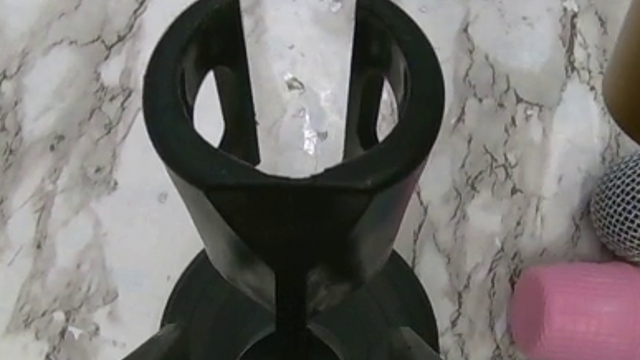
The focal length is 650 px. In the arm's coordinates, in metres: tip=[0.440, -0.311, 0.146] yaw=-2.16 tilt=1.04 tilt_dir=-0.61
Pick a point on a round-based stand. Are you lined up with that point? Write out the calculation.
Round-based stand: pixel (230, 326)
Spot straight below the gripper: (288, 342)
Gap right in the picture ≈ -0.023 m
Gap up in the picture ≈ 0.011 m
Picture right, in the arm's axes = (cos(yaw), sin(yaw)) = (cos(-2.16), sin(-2.16)) = (-0.556, -0.831)
Picture up, in the arm's axes = (-sin(yaw), cos(yaw)) = (0.831, -0.556)
Move = gap right * picture right + gap up * picture up = -0.023 * (-0.556, -0.831) + 0.011 * (0.831, -0.556) = (0.022, 0.013) m
New position = tip + move = (0.440, -0.311) + (0.022, 0.013) = (0.462, -0.298) m
Length of the move = sqrt(0.022^2 + 0.013^2) = 0.026 m
Lined up (within 0.02 m)? 0.026 >= 0.02, so no
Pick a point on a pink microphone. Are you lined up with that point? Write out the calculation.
Pink microphone: pixel (619, 319)
Spot straight below the gripper: (288, 342)
Gap right in the picture ≈ 0.121 m
Gap up in the picture ≈ 0.012 m
Picture right, in the arm's axes = (cos(yaw), sin(yaw)) = (cos(-2.16), sin(-2.16)) = (-0.556, -0.831)
Picture up, in the arm's axes = (-sin(yaw), cos(yaw)) = (0.831, -0.556)
Move = gap right * picture right + gap up * picture up = 0.121 * (-0.556, -0.831) + 0.012 * (0.831, -0.556) = (-0.057, -0.107) m
New position = tip + move = (0.440, -0.311) + (-0.057, -0.107) = (0.383, -0.418) m
Length of the move = sqrt((-0.057)^2 + (-0.107)^2) = 0.121 m
Lined up (within 0.02 m)? 0.121 >= 0.02, so no
